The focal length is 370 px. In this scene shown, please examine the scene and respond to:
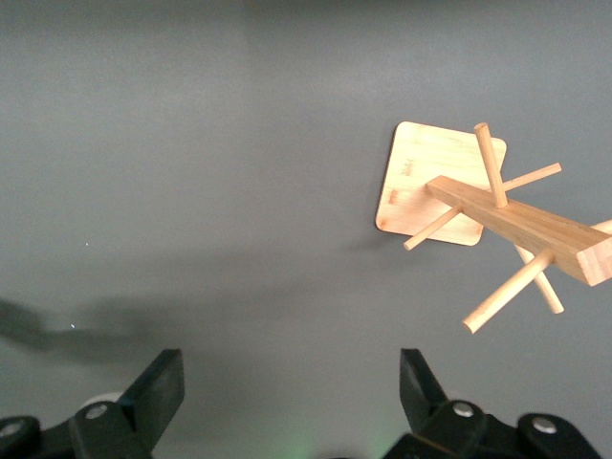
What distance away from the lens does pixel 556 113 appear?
520 mm

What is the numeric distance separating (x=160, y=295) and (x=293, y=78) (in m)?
0.397

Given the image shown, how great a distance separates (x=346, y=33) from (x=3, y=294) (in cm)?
68.3

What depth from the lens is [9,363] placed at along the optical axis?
0.643m

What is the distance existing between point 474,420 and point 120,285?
0.615 meters

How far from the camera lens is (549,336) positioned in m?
0.603

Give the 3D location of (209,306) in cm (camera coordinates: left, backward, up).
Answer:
(16.2, -60.7, -12.4)

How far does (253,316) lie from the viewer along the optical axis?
0.609m

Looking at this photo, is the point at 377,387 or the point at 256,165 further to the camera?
the point at 377,387

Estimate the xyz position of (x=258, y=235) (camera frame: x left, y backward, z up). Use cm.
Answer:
(7.7, -57.5, -0.7)

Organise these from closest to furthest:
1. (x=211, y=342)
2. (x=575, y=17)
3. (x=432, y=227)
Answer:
(x=432, y=227)
(x=575, y=17)
(x=211, y=342)

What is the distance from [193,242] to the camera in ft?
1.905

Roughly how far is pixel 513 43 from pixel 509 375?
0.519 m

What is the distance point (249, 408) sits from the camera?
0.652 metres

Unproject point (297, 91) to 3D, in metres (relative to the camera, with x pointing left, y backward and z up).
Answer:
(0.015, -0.522, 0.198)

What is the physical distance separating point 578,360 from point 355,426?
1.287 feet

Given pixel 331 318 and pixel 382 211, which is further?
pixel 331 318

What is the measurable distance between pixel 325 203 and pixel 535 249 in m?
0.325

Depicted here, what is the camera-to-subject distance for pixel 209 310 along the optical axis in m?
0.608

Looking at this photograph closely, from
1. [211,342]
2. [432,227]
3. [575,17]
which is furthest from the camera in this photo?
[211,342]

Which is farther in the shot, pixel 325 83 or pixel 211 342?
pixel 211 342

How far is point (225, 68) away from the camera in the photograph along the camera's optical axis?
518mm

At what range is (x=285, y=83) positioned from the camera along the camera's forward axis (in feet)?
1.707
